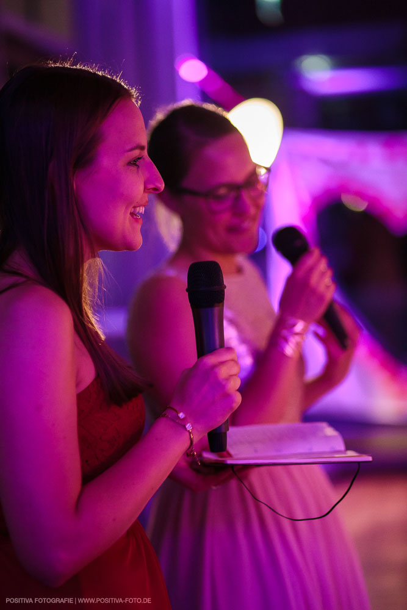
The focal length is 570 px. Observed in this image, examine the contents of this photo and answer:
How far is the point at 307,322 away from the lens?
1.41 m

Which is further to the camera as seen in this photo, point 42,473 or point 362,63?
point 362,63

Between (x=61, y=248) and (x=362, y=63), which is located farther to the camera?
(x=362, y=63)

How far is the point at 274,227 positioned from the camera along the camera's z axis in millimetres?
4242

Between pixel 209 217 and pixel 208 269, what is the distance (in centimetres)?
47

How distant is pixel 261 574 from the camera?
1.27 meters

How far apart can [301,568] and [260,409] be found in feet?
1.20

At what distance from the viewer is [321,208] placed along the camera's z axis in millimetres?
4398

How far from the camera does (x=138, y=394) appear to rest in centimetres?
101

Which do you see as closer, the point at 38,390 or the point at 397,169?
the point at 38,390

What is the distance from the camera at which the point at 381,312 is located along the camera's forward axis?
4602 millimetres

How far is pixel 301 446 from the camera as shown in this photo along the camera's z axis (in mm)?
1134

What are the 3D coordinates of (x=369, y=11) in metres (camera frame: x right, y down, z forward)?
(1.33, -2.34, 4.56)

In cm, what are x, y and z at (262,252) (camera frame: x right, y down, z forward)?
(47, -43, 460)

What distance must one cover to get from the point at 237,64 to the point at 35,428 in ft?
16.2

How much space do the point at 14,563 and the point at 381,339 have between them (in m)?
3.86

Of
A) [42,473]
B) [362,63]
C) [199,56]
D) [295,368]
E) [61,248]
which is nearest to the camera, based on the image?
[42,473]

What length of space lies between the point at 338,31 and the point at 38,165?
4.59m

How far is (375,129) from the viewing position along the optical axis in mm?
4750

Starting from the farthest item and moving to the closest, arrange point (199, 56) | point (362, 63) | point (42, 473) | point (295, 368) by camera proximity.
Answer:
point (362, 63)
point (199, 56)
point (295, 368)
point (42, 473)

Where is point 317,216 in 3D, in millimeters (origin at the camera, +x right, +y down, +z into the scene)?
(880, -685, 4402)

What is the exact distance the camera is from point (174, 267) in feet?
4.71

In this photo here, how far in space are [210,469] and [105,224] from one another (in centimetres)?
55
